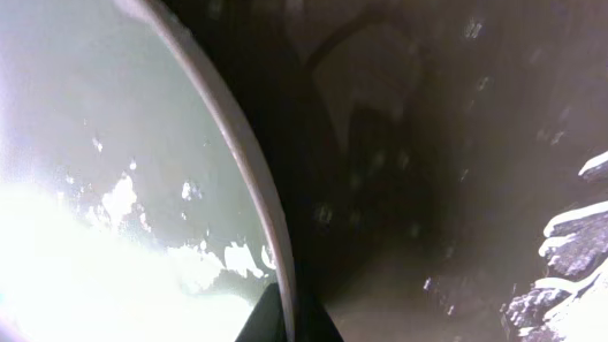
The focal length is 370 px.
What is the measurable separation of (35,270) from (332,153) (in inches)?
5.34

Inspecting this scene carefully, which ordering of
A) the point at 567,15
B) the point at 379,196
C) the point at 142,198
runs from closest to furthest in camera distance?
the point at 567,15, the point at 379,196, the point at 142,198

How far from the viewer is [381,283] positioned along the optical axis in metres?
0.092

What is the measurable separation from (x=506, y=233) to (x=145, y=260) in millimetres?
102

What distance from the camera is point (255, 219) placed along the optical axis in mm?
97

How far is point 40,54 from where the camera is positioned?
0.340 feet

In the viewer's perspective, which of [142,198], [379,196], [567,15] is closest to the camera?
[567,15]

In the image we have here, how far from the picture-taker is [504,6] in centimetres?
6.5

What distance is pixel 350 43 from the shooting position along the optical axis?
75 mm

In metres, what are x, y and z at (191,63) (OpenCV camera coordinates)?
(-0.026, -0.025, 0.084)

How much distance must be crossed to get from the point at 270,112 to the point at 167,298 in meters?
0.075

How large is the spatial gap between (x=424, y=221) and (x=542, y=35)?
0.136 ft

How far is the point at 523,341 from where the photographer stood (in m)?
0.084

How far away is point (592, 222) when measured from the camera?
71mm

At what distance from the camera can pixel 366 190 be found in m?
0.085

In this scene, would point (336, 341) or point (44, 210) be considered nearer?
point (336, 341)

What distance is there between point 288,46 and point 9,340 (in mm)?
180

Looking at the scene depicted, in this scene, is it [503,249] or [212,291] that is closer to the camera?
[503,249]

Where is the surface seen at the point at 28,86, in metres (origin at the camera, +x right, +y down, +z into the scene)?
(-0.085, -0.026, 0.110)

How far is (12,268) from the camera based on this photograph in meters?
0.150

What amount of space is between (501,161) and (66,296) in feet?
0.518

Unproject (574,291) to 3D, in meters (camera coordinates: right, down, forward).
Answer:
(0.054, 0.024, 0.077)
